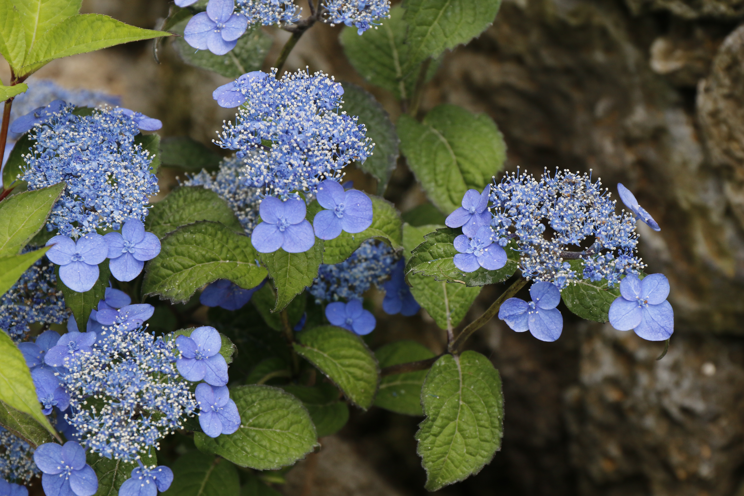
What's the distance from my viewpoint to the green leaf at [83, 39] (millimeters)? Maybe 328 millimeters.
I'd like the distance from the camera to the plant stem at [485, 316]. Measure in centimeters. Roughly 34 centimeters from the viewpoint.
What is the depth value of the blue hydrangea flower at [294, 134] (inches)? The camera is 12 inches from the blue hydrangea flower at [294, 134].
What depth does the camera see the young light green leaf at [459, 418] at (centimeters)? Somewhere near 35 centimeters.
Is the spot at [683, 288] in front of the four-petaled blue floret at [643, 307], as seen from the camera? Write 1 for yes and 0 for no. 0
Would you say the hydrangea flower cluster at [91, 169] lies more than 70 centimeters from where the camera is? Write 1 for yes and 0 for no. 0
